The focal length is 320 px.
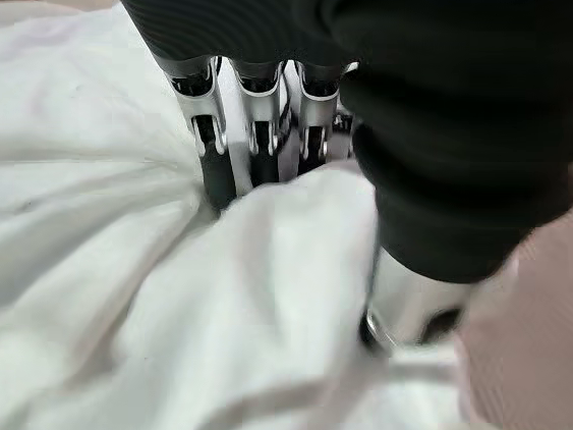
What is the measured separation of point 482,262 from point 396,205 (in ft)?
0.063

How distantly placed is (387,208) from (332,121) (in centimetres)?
6.4

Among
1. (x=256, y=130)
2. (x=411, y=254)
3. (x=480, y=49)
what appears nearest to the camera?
(x=480, y=49)

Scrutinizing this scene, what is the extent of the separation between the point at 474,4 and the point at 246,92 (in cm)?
8.0

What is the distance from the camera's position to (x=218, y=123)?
11.7 centimetres

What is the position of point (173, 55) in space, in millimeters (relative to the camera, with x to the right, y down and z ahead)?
(-30, -42, 88)

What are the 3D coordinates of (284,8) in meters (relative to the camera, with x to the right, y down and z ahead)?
(0.000, -0.039, 0.064)

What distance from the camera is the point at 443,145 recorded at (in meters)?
0.050

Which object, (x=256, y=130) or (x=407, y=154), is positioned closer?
(x=407, y=154)

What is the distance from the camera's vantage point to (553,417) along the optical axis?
0.086 meters

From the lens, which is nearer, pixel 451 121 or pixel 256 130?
pixel 451 121

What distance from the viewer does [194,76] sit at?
0.104m

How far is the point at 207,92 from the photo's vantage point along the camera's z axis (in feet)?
0.360

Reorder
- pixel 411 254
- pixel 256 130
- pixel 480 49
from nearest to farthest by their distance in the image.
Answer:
1. pixel 480 49
2. pixel 411 254
3. pixel 256 130

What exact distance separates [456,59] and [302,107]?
0.074 m

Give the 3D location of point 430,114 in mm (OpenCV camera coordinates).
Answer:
(22, -15, 49)

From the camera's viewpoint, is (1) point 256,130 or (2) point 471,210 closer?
(2) point 471,210

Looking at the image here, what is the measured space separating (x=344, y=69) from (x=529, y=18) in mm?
71

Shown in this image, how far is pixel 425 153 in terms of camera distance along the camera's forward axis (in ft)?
0.173

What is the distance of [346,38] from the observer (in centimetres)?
5.6

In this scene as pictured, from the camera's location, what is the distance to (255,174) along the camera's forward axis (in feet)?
0.423

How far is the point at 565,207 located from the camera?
0.162 feet
